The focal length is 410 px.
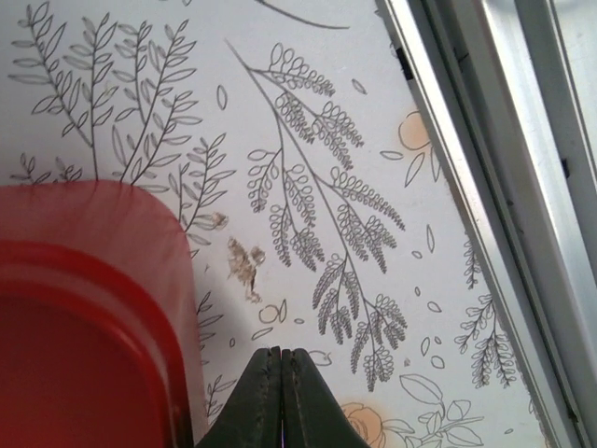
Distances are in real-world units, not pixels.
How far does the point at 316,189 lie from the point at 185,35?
0.052 m

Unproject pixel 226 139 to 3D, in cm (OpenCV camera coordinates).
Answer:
(-1.9, -2.2, 10.4)

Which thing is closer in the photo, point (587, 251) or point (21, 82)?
point (21, 82)

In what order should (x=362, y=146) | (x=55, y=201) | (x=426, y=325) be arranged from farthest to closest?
(x=426, y=325) > (x=362, y=146) > (x=55, y=201)

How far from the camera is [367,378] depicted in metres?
0.135

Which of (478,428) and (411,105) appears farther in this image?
(478,428)

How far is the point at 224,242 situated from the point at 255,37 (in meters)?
0.054

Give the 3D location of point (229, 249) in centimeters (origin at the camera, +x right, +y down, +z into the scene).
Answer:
(-1.9, 0.7, 11.3)

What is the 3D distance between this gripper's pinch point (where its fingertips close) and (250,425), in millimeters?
37

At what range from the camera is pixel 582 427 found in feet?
0.538

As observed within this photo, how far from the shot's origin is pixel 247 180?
0.109 m

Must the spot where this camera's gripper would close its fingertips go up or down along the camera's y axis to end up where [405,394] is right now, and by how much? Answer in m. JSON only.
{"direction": "down", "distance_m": 0.024}

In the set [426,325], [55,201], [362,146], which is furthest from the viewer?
[426,325]

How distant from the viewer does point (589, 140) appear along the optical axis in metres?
0.124

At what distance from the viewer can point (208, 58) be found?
0.323 ft

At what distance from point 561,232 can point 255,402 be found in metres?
0.114

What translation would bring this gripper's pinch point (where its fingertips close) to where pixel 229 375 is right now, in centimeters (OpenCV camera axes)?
(-1.7, 1.3, 2.8)

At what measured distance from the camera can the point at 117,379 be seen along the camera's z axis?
0.103 metres

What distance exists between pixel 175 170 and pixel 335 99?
0.152 ft

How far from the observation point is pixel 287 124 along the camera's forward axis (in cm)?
10.7

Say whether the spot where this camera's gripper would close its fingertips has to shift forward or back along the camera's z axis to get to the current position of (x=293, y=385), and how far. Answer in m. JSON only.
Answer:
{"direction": "back", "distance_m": 0.024}

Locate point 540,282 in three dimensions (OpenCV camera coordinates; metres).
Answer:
(0.079, 0.019, 0.137)

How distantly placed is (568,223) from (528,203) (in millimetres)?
16

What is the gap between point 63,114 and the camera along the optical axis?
9.4 cm

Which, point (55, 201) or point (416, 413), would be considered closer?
point (55, 201)

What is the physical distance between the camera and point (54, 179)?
0.097 meters
